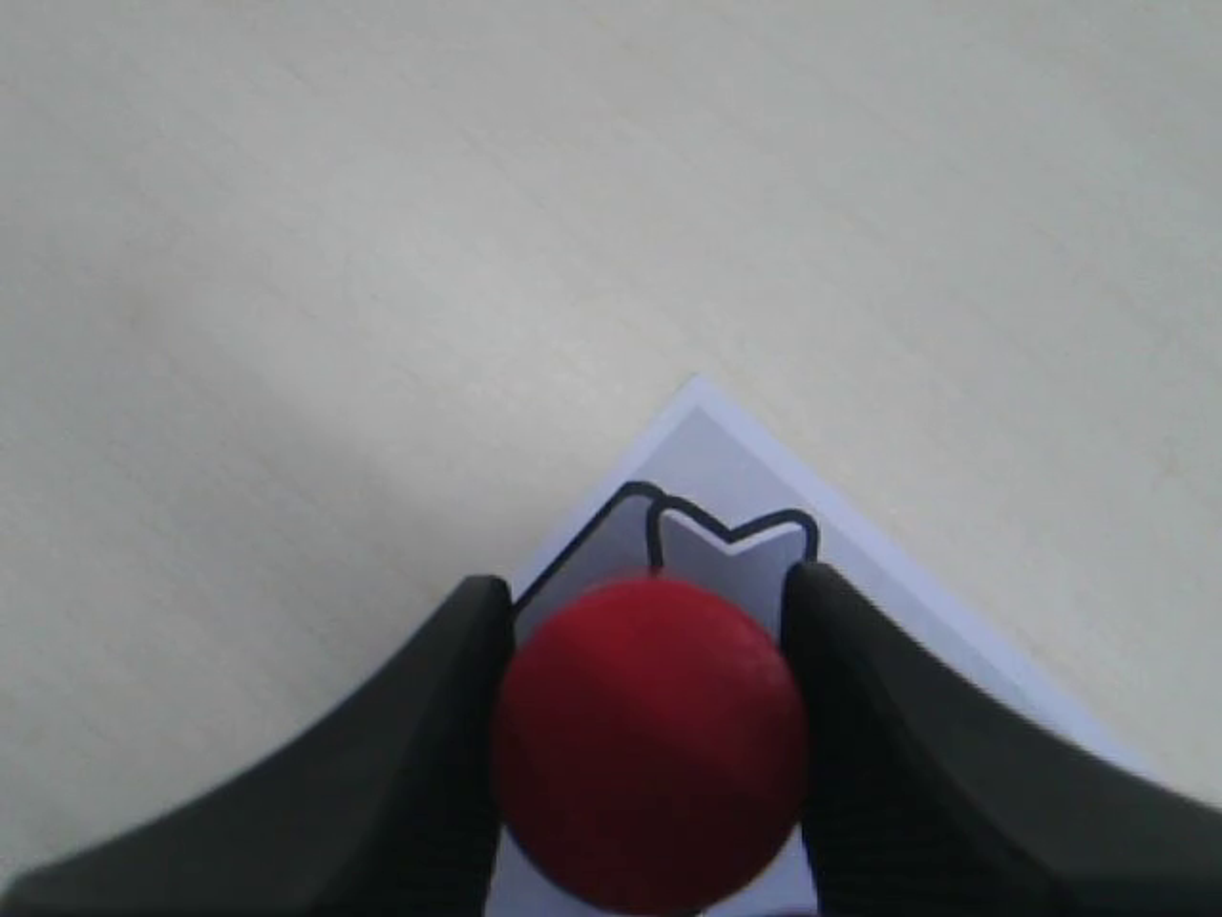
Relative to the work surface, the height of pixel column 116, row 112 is 0 millimetres.
